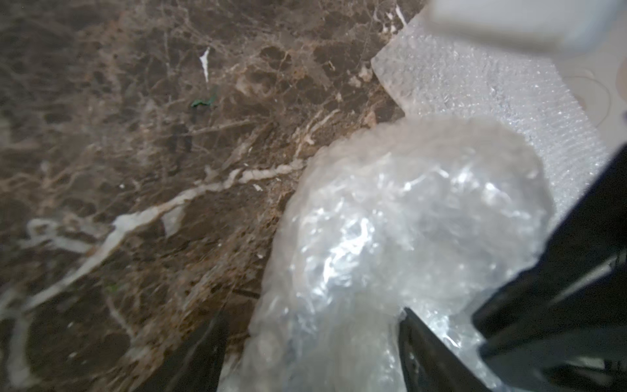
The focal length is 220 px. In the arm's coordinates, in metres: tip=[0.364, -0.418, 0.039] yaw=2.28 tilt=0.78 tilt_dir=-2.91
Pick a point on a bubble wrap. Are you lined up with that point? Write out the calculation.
Bubble wrap: at (438, 74)
Spot straight below the gripper: (291, 306)
Offset right in the image ≈ 0.133 m
Offset up in the image ≈ 0.168 m
Image right, in the arm's axes = (cos(yaw), sin(yaw)) = (cos(2.28), sin(2.28)) = (-0.651, 0.759)
Image up, in the arm's axes = (-sin(yaw), cos(yaw)) = (-0.759, -0.651)
Move = offset right × image right + offset up × image up = 0.133 × (-0.651, 0.759) + 0.168 × (-0.759, -0.651) = (-0.214, -0.008) m
Goal = tip + move = (0.364, -0.418) + (-0.214, -0.008) = (0.150, -0.426) m
Distance to move = √((-0.214)² + (-0.008)²) = 0.214 m
Lined up (within 0.02 m)? 0.214 ≥ 0.02, so no
